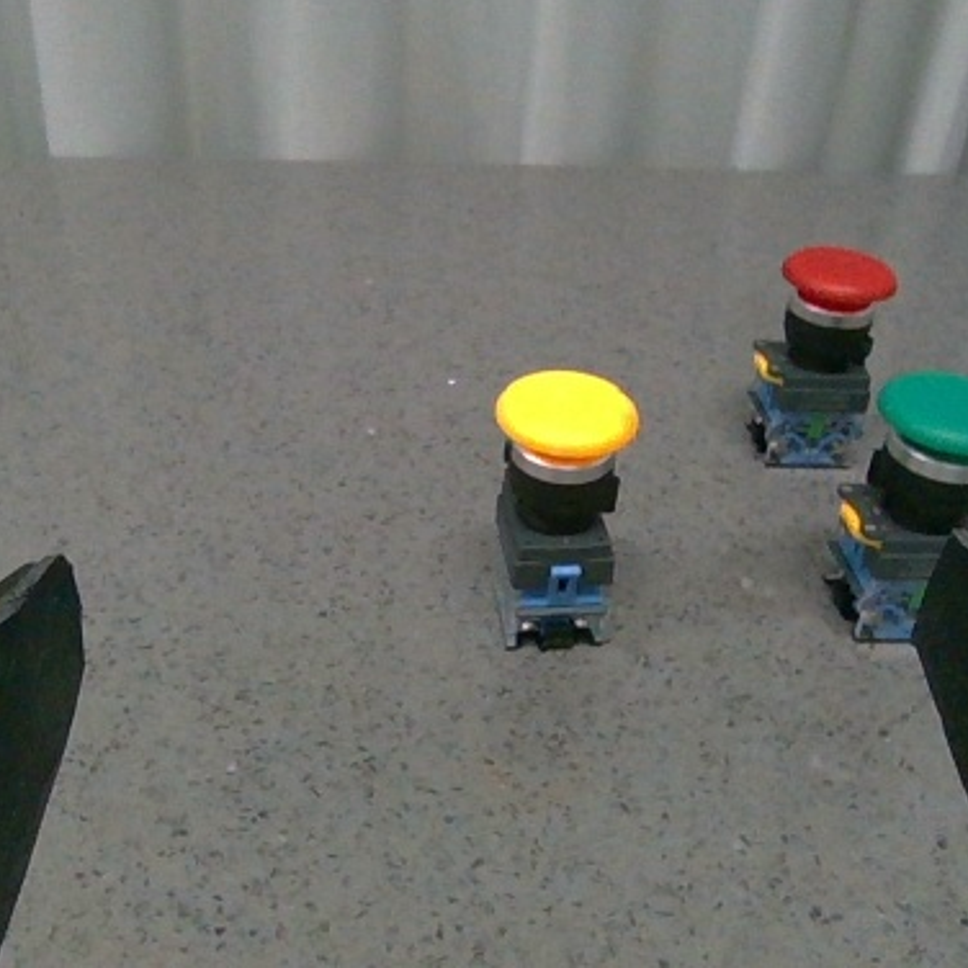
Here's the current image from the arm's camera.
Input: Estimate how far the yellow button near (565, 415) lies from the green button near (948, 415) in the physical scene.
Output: ~0.105 meters
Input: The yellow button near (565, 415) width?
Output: ~0.037 meters
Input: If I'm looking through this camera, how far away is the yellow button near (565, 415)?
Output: ~0.278 meters
